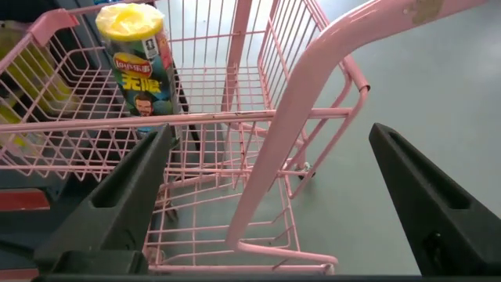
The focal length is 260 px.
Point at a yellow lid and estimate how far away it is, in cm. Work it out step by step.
Location: (129, 22)
Edges: (95, 22), (162, 22)
Apparent size = 162 - 95 = 67 px
Actual size ≈ 6.6 cm
Distance = focal length · actual size / apparent size = 260 · 6.6 / 67 = 25.6 cm
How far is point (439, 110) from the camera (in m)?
1.294
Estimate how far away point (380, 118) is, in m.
1.282
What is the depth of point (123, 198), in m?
0.076
